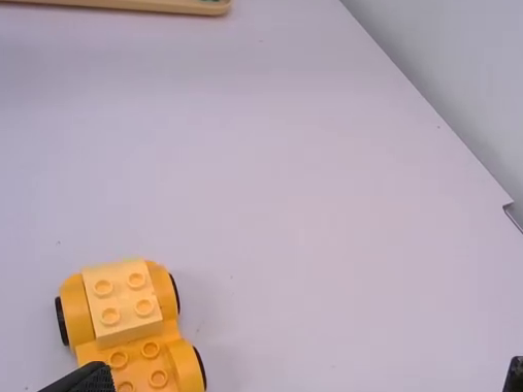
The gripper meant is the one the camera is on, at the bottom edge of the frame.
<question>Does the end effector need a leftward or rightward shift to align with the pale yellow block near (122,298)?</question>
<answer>Left</answer>
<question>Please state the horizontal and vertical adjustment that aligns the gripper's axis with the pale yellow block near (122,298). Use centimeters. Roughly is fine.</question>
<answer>9 centimeters left / 5 centimeters down</answer>
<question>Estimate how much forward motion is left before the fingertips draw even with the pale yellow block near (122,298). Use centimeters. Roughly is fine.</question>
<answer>Around 10 centimeters</answer>
